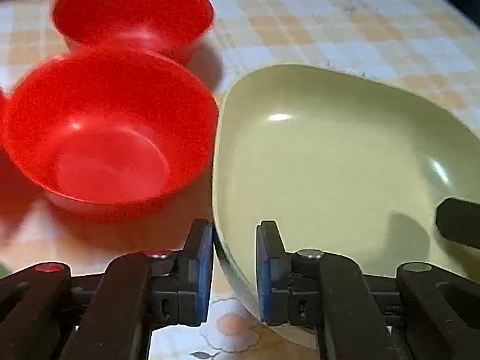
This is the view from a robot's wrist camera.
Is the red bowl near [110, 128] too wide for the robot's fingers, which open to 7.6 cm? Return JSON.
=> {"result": true}
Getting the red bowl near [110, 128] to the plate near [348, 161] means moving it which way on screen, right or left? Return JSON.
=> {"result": "right"}
